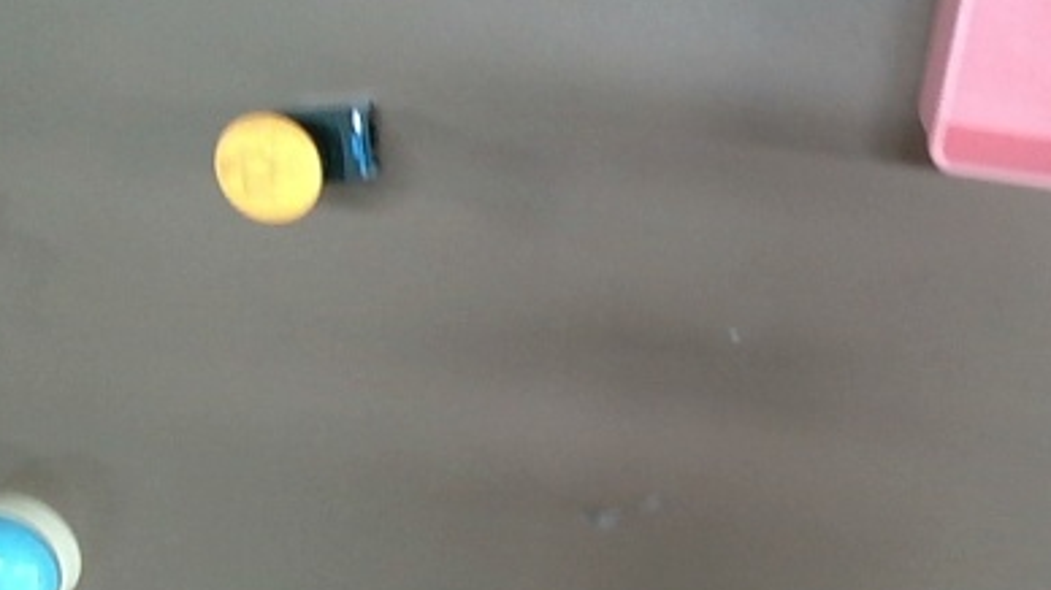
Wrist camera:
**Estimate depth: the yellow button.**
14.9 inches

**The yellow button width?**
1.6 inches

